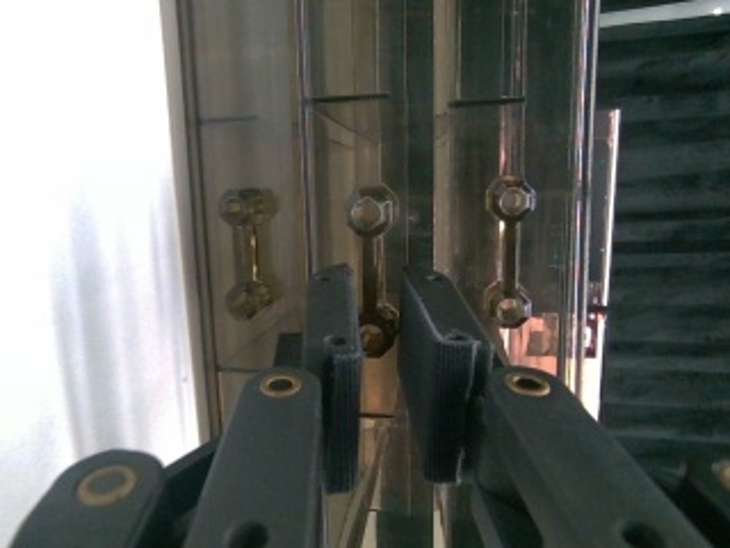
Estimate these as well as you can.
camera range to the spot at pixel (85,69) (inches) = 3.8
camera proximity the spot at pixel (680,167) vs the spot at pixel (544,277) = spot at pixel (544,277)
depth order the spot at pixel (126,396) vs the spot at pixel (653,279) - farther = spot at pixel (653,279)
